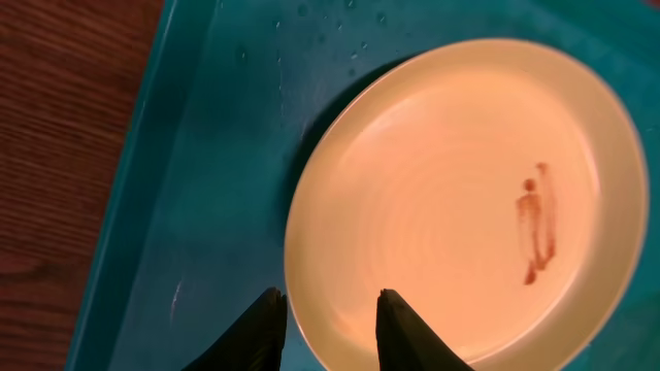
Seen from the camera, the point at x=44, y=103 lies at a depth of 136 mm.
The point at x=153, y=112 sits 142 mm from the camera.
Out of the point at x=504, y=316 and the point at x=64, y=218, closest to the camera is the point at x=64, y=218.
